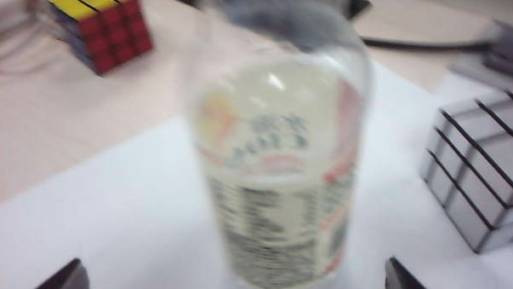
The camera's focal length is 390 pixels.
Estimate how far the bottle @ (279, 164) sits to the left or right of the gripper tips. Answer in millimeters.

11 millimeters right.

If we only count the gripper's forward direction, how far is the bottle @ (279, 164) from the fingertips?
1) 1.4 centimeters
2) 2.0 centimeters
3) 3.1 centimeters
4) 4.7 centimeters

3

